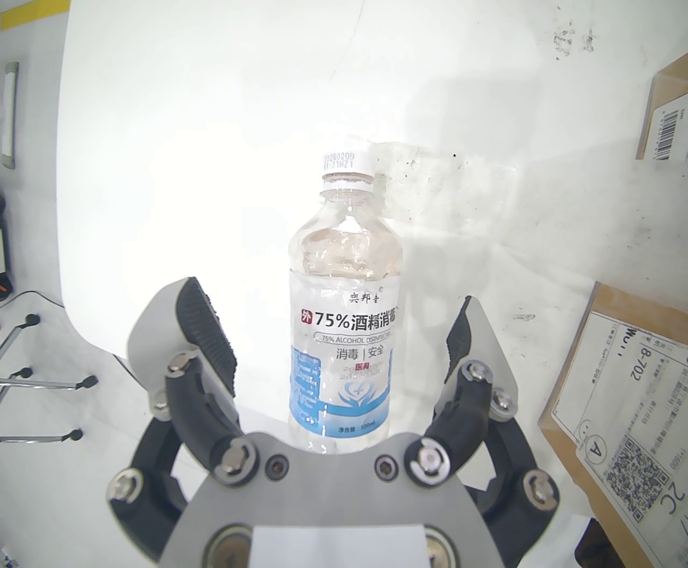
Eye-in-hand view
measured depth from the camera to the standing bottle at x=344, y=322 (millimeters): 130
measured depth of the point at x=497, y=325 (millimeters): 171
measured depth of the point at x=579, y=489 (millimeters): 178
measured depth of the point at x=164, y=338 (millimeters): 93
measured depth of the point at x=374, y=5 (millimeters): 147
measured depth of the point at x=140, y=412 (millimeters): 1154
